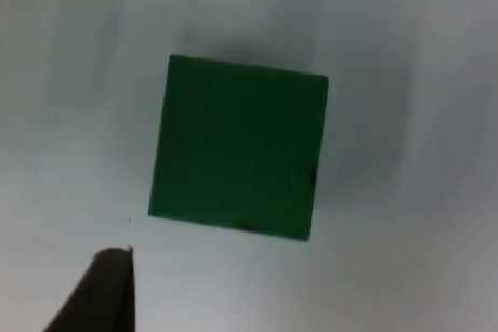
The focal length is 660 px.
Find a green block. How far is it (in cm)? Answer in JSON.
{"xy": [241, 124], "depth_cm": 19.8}
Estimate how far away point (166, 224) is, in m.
0.248
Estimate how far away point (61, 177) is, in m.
0.252
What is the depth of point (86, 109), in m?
0.252
